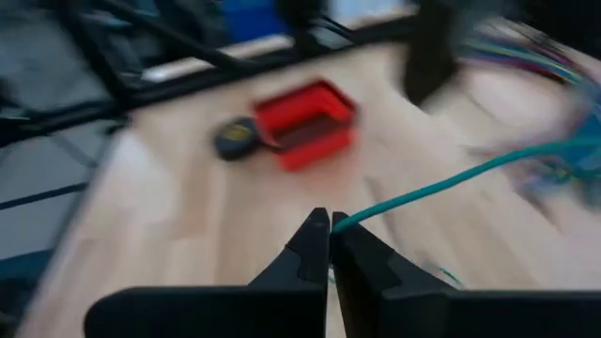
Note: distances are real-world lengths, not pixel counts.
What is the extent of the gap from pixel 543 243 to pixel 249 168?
0.309 meters

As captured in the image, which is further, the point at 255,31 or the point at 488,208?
the point at 255,31

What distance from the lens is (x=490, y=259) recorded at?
0.246 m

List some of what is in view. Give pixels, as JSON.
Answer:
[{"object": "green wire", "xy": [424, 191]}]

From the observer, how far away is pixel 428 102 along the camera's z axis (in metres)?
0.114

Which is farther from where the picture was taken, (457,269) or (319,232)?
(457,269)

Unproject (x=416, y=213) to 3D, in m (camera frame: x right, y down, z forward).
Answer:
(0.110, 0.041, 0.292)

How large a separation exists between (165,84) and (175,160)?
0.800 ft

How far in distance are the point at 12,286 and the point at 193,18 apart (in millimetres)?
2412

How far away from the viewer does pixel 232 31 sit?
73.27 inches

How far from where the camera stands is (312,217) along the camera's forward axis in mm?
98

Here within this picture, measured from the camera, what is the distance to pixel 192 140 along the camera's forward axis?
1.538 ft

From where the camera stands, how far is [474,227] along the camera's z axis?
10.57 inches

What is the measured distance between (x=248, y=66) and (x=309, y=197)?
34.4 cm

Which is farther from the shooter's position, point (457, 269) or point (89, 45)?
point (89, 45)

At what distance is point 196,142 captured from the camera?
0.462 meters

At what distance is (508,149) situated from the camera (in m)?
0.322

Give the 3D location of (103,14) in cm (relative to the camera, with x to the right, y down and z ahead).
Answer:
(-32.8, -25.8, 49.6)
